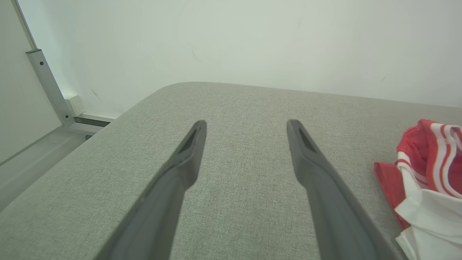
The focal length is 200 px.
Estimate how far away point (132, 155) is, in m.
0.28
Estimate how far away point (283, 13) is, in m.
0.56
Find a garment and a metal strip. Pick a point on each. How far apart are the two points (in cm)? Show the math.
Garment: at (444, 183), depth ≈ 17.1 cm
Metal strip: at (36, 57), depth ≈ 74.8 cm
Gap in the image plane ≈ 105.2 cm
Depth gap = 74.8 - 17.1 = 57.7 cm
Total distance = √(gap in the image plane² + depth gap²) = √(105.2² + 57.7²) = 120.0 cm
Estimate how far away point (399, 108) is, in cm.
39.7
